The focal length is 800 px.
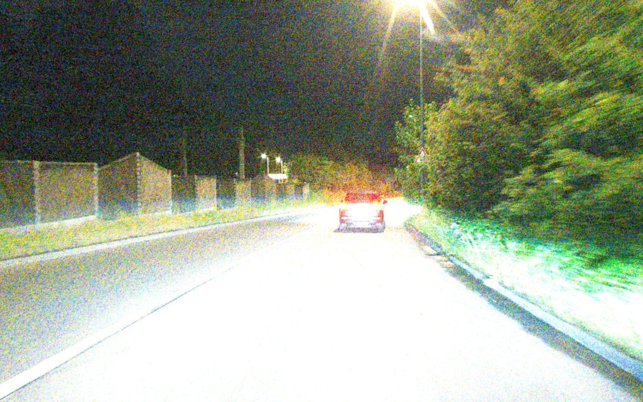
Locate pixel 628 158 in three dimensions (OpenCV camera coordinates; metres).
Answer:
(3.09, -0.41, 7.95)

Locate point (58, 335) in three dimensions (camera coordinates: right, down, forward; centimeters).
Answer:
(-274, 134, 840)

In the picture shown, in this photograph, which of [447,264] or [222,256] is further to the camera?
[222,256]

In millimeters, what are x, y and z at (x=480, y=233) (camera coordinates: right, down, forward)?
(3218, 621, 16051)

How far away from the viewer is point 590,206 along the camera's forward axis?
28.4 ft

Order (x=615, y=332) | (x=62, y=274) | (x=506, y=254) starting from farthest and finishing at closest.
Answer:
(x=62, y=274) → (x=506, y=254) → (x=615, y=332)

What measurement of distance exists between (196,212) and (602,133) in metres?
28.0

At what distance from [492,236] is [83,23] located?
69642 millimetres

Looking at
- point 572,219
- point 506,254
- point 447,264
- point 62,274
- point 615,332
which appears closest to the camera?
point 615,332

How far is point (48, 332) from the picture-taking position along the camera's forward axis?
8731 mm

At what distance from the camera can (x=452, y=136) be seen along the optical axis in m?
16.8

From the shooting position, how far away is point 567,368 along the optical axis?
7.10 metres

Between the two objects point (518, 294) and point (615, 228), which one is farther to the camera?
point (518, 294)

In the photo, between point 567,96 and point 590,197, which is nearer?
point 590,197

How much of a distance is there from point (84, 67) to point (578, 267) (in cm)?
7278

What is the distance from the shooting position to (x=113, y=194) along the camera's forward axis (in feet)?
83.5

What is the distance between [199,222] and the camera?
107 ft

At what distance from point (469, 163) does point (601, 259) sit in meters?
7.32

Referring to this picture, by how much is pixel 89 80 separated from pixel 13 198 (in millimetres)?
63247

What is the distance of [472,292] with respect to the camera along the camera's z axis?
12.4 m

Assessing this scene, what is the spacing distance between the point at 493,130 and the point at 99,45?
2722 inches

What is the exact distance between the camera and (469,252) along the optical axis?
16481mm

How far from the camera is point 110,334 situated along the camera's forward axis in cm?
854
